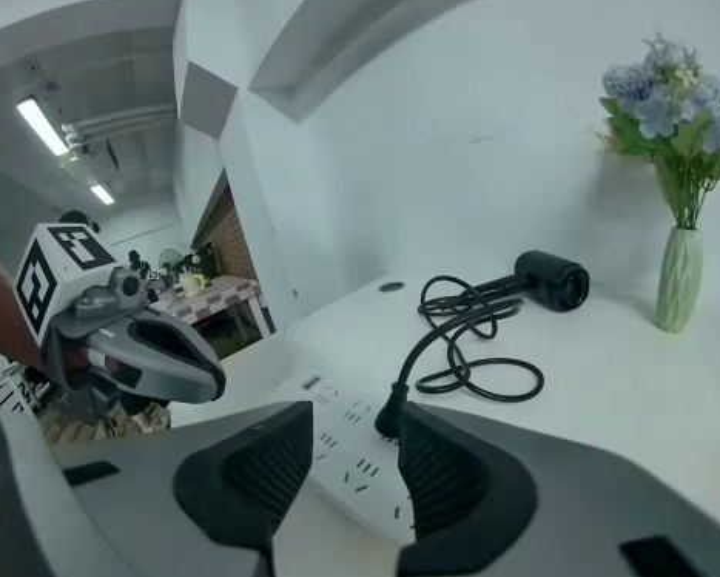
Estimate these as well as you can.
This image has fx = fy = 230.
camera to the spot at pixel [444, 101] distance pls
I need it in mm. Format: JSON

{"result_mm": 397}

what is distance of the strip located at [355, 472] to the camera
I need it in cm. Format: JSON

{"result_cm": 13.7}

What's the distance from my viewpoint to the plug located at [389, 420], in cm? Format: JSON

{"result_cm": 15.4}

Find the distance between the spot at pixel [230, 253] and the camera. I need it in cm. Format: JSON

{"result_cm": 233.4}

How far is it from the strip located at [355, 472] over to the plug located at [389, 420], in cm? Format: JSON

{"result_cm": 4.4}

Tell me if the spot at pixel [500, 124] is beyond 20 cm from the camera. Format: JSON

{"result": true}

